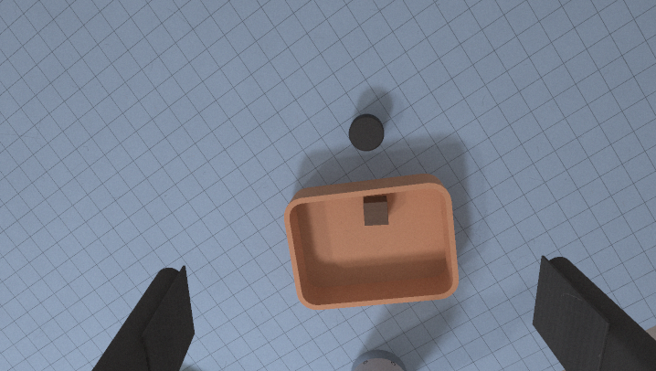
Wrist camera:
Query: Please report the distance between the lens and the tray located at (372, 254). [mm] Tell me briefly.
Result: Somewhere near 450 millimetres.
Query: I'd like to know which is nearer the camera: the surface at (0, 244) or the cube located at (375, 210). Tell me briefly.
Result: Closer: the cube located at (375, 210)
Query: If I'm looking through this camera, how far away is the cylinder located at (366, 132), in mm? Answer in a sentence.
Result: It's 400 millimetres away.
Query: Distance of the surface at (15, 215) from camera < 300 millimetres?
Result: No
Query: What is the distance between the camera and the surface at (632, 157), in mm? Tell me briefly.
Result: Depth: 410 millimetres.
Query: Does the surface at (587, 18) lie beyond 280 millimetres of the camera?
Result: Yes
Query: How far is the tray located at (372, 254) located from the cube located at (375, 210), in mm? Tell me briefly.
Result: Roughly 56 millimetres in a straight line.
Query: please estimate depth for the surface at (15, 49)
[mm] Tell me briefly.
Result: Roughly 437 millimetres.
